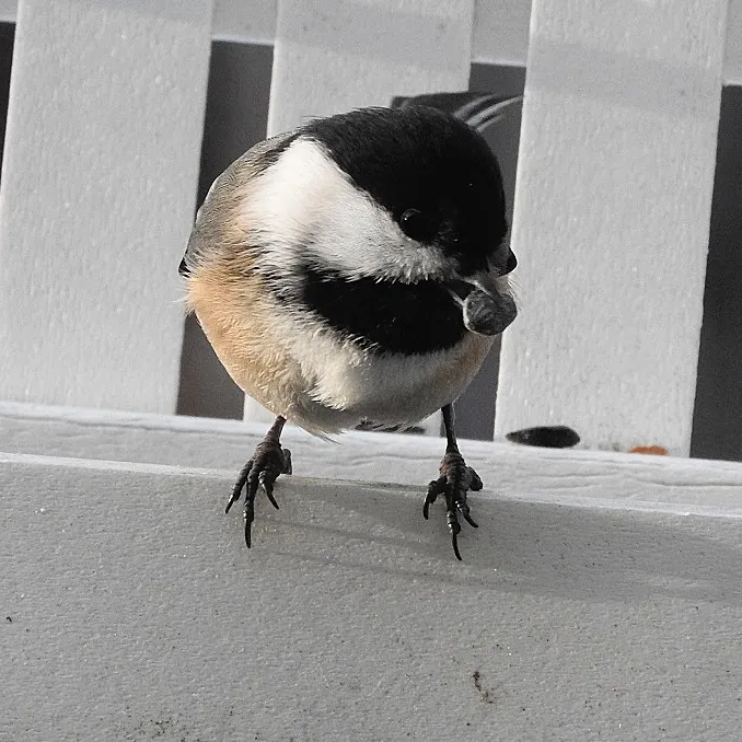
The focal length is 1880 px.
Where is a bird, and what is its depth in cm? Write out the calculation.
Pixel: (358, 279)
Edges: (247, 546), (414, 95)
Size in the image = √((414 − 247)² + (546 − 95)²) = 481 px
Real size ≈ 6.3 cm
Depth = focal length × real size ÷ size in the image = 1880 × 6.3 ÷ 481 = 24.6 cm
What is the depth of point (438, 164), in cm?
23.3
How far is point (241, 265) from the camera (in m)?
0.262
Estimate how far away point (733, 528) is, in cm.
23.6
